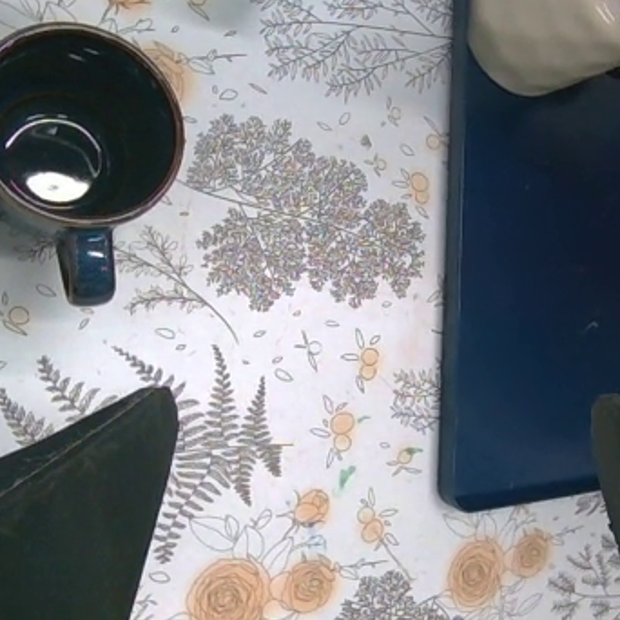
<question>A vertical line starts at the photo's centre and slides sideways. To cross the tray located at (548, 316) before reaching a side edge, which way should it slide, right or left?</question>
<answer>right</answer>
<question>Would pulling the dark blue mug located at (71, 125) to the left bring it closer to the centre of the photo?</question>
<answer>no</answer>
